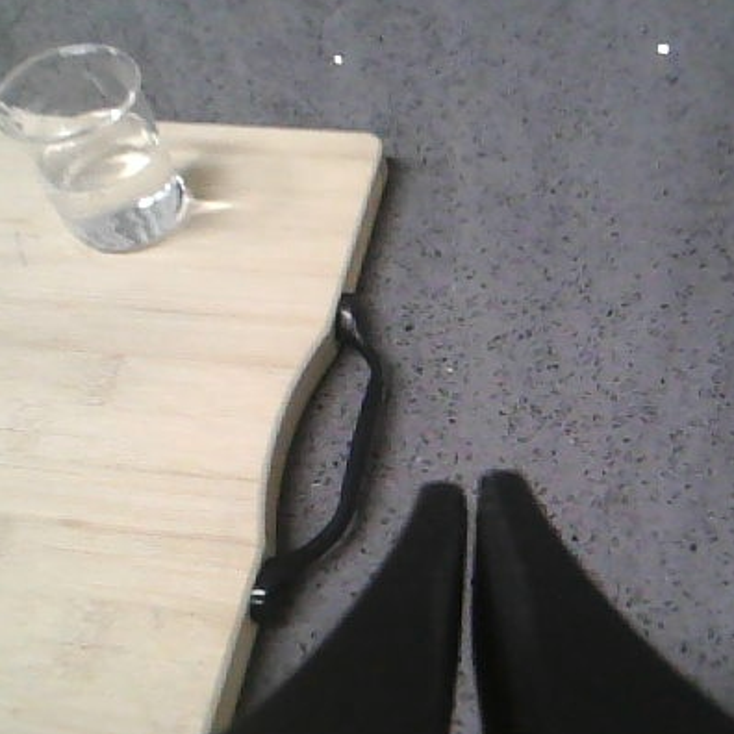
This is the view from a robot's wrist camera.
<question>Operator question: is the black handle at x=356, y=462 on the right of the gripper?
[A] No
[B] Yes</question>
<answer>[A] No</answer>
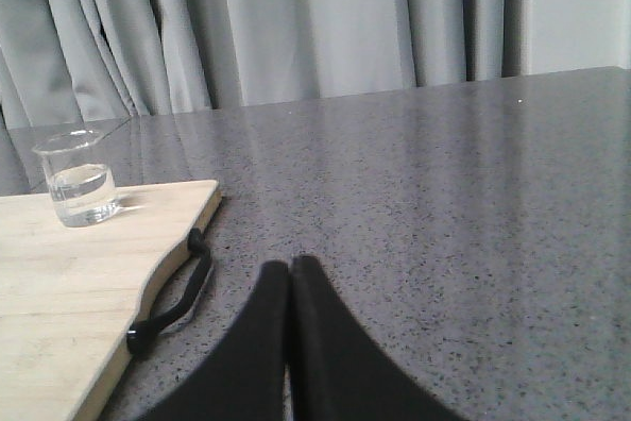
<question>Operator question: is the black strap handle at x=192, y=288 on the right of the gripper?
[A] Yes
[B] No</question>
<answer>[B] No</answer>
